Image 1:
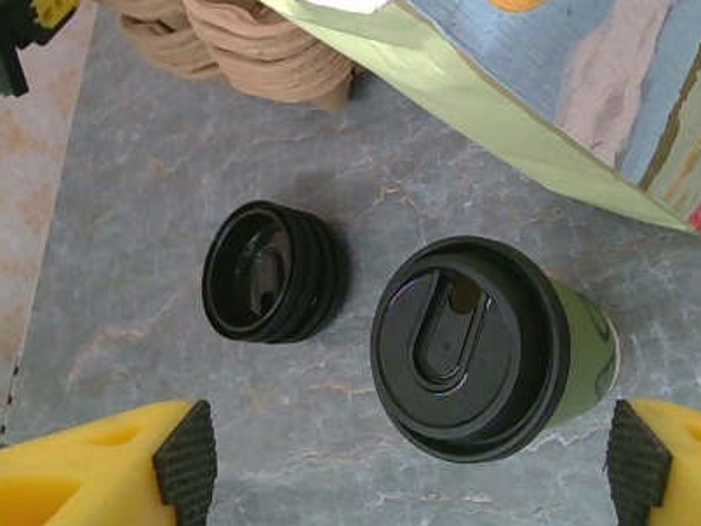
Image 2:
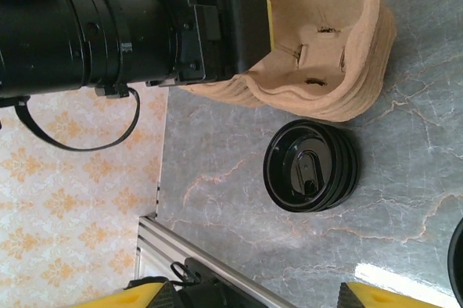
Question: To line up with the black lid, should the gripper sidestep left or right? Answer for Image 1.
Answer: Right

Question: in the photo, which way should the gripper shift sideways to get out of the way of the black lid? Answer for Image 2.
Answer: Left

